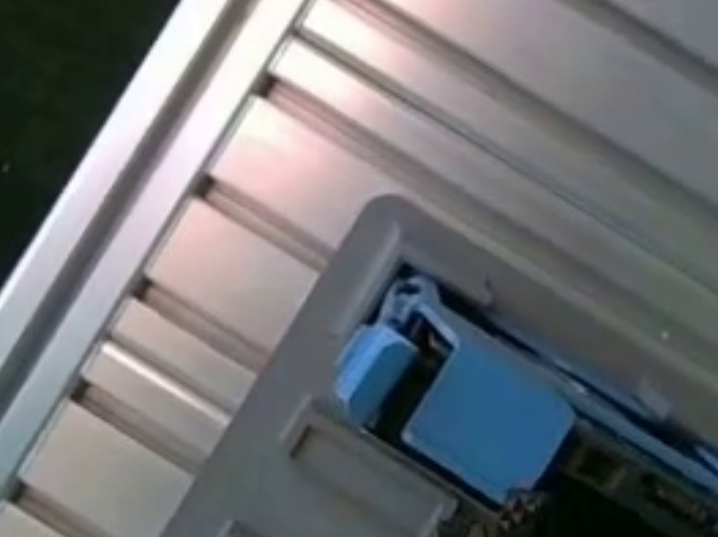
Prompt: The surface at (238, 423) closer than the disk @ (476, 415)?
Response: No

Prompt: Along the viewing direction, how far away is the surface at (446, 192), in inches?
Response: Around 14.1 in

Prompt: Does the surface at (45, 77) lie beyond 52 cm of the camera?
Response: Yes

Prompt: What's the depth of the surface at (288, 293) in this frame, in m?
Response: Around 0.363 m

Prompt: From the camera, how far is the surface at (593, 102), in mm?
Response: Around 353 mm

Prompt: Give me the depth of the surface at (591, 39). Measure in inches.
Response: Around 13.8 in

